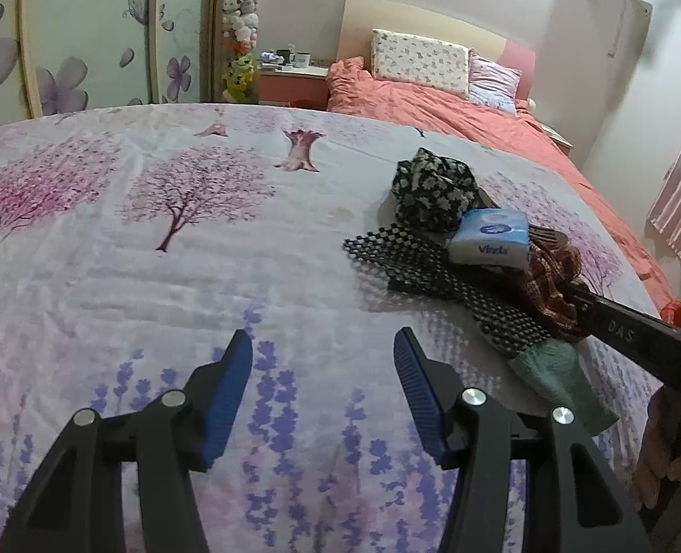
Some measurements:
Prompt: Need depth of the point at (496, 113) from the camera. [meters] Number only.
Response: 1.64

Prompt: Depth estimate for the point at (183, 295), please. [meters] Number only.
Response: 0.16

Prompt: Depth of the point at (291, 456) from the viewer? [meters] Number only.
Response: 0.12

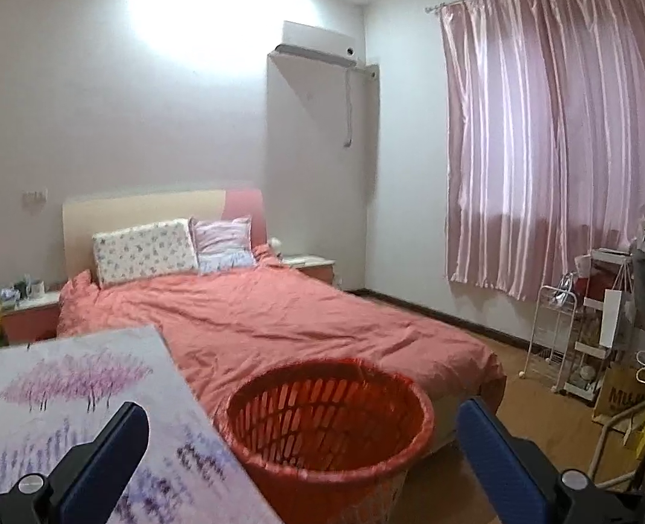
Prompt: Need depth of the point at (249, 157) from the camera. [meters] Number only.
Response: 2.73

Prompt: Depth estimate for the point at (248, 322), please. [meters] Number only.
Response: 1.47

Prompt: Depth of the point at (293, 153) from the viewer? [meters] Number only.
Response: 2.95

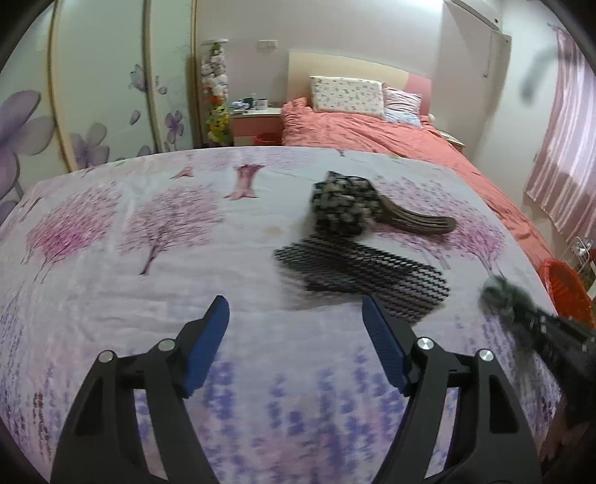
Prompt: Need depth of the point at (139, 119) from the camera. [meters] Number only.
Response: 0.97

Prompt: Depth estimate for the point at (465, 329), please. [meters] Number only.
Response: 0.15

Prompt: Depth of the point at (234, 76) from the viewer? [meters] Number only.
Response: 1.63

